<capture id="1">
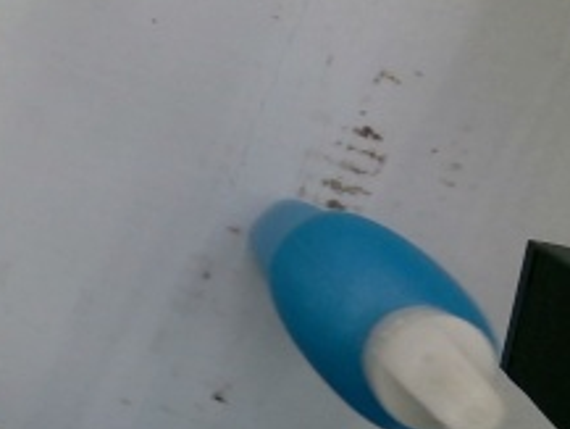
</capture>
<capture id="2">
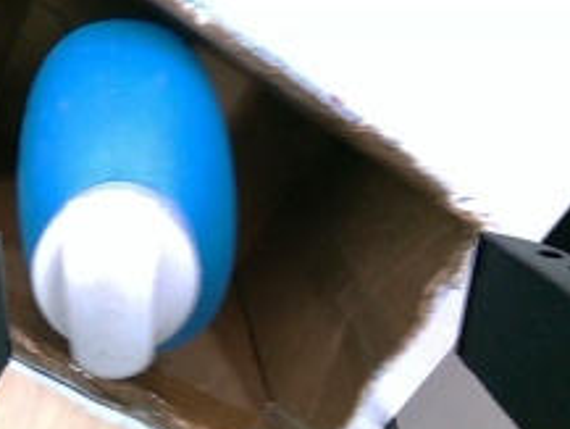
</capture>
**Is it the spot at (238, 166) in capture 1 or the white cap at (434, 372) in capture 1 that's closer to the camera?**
the white cap at (434, 372) in capture 1

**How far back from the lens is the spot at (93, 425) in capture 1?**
0.335 m

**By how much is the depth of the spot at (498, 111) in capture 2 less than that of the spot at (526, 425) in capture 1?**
0.050 m

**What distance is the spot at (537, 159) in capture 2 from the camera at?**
0.323 m

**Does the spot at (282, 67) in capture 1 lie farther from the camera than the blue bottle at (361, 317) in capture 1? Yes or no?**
yes

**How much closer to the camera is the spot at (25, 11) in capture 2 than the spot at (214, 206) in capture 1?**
0.086 m

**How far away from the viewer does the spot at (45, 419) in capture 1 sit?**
0.331 m

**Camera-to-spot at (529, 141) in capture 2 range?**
0.320 m

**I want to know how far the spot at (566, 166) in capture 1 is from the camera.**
0.362 m

